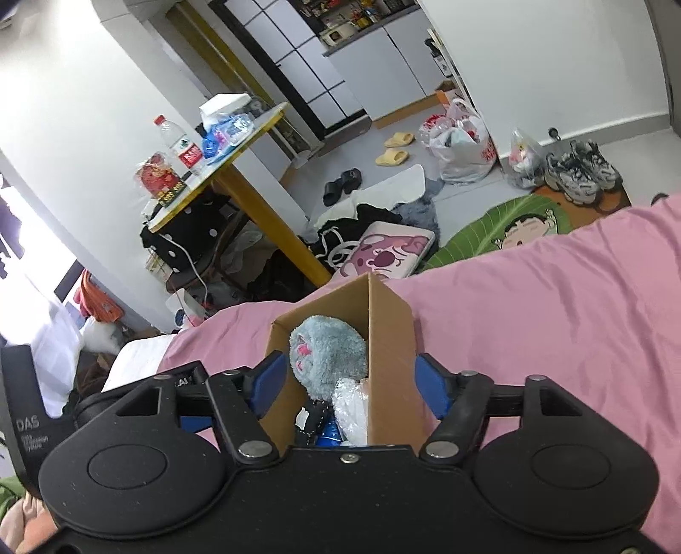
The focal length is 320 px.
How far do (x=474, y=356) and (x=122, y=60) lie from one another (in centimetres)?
174.2

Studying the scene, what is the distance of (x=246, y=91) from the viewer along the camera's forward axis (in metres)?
2.47

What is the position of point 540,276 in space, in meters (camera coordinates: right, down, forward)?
(0.208, -0.006, 0.302)

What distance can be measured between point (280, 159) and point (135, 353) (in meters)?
2.19

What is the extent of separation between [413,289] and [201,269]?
41.00 inches

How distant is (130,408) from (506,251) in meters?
0.38

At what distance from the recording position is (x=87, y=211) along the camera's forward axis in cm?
106.8

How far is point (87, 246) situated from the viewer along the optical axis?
1.08m

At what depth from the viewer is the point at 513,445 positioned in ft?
0.17

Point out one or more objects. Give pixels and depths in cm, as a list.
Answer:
- green leaf mat (502, 230): 96.3 cm
- plastic bag (351, 409): 26.6 cm
- box (392, 341): 28.2 cm
- plush (328, 354): 32.2 cm

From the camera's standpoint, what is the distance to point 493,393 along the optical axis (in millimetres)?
82

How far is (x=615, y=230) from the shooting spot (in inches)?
10.46

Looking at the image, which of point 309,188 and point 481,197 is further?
point 309,188

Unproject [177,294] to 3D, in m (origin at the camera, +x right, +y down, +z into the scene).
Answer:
(-0.722, 0.052, 1.189)

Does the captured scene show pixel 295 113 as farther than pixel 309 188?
Yes

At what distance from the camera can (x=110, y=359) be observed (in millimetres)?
1805

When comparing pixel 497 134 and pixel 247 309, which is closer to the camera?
pixel 247 309

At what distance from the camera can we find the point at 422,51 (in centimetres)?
171.3
